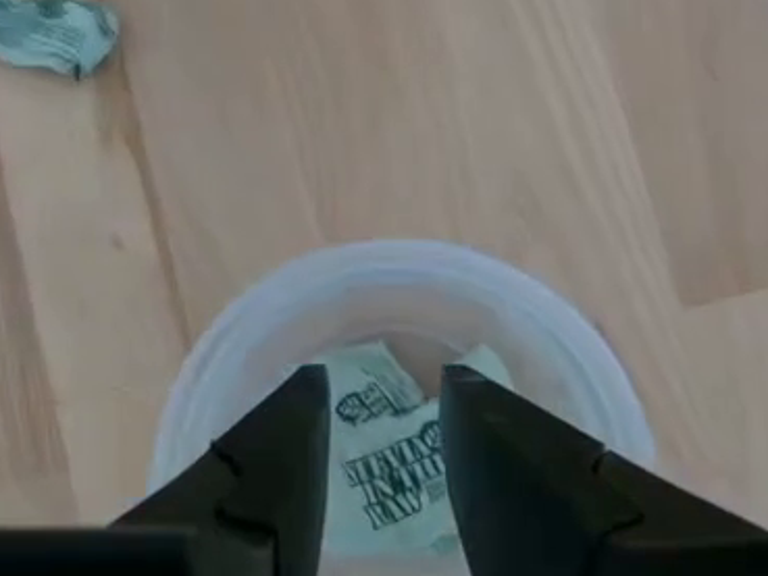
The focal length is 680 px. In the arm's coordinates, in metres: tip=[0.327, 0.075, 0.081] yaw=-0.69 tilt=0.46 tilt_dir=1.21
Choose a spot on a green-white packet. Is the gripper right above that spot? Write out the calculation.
Green-white packet: at (50, 32)
Going straight down, the gripper lands at: (399, 364)
Gap right in the picture ≈ -0.105 m
Gap up in the picture ≈ 0.100 m
Picture right, in the arm's axes = (cos(yaw), sin(yaw)) = (cos(-0.69), sin(-0.69)) = (0.771, -0.637)
Picture up, in the arm's axes = (-sin(yaw), cos(yaw)) = (0.637, 0.771)
Move = gap right × picture right + gap up × picture up = -0.105 × (0.771, -0.637) + 0.100 × (0.637, 0.771) = (-0.017, 0.144) m
Target = tip + move = (0.327, 0.075) + (-0.017, 0.144) = (0.310, 0.219) m
Length of the move = √((-0.017)² + 0.144²) = 0.145 m
Lined up (within 0.02 m)? 0.145 ≥ 0.02, so no
